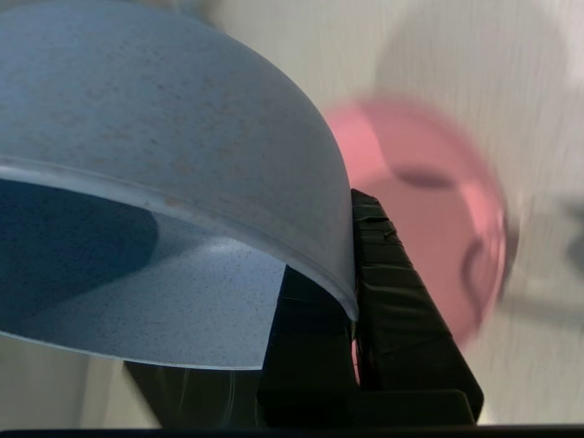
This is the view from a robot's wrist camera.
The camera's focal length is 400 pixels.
what depth is point 511,394 at
Measure in cm. Answer: 23.6
What is the depth value of point 337,53 in cm? Answer: 34.7
is point 566,120 further away than 30 cm from cam Answer: No.
